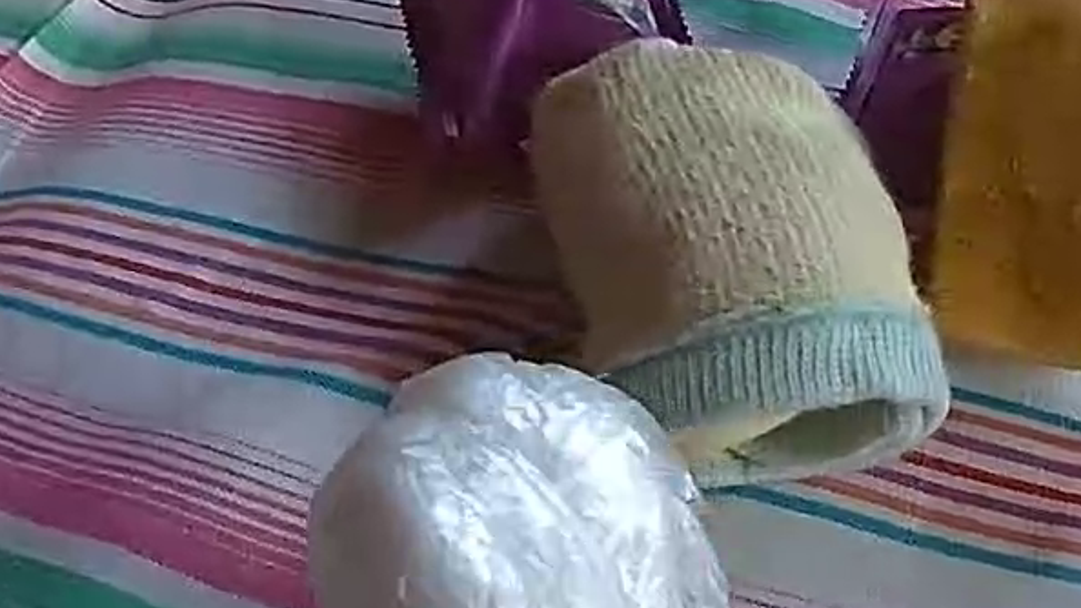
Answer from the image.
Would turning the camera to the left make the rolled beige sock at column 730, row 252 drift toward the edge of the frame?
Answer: yes
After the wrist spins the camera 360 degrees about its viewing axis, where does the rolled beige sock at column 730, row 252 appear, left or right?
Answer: right
